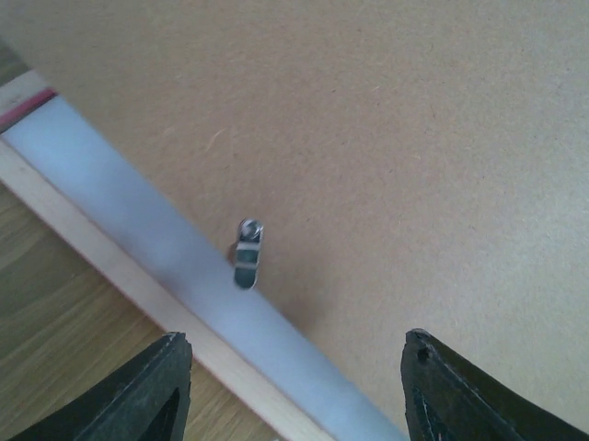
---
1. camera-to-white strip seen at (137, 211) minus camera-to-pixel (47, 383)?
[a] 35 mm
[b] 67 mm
a
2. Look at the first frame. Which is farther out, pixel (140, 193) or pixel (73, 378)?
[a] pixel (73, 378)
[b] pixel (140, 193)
b
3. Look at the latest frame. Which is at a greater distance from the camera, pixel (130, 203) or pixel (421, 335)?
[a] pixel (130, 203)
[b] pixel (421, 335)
a
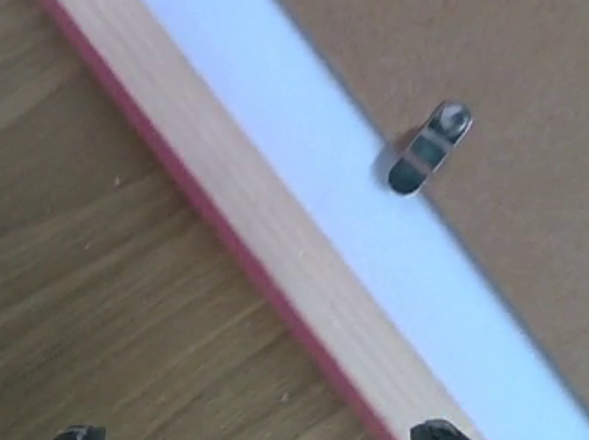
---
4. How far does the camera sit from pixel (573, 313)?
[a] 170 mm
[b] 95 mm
a
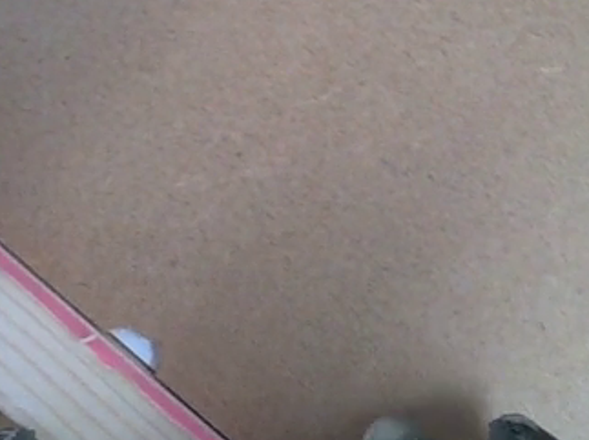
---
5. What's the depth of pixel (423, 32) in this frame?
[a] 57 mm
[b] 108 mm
b
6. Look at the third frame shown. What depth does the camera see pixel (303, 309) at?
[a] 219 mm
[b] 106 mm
b
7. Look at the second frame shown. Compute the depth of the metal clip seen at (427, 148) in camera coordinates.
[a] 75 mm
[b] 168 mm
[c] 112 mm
b
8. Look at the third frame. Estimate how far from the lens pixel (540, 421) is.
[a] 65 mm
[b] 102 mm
b
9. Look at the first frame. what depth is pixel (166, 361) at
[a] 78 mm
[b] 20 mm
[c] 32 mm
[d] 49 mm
a
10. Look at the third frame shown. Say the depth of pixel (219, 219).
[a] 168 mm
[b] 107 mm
b
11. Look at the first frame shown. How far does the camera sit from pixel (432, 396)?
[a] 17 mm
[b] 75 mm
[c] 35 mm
b
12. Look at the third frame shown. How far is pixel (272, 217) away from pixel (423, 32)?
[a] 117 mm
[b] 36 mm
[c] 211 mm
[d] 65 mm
b
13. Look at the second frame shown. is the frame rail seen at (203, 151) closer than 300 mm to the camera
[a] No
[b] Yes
b
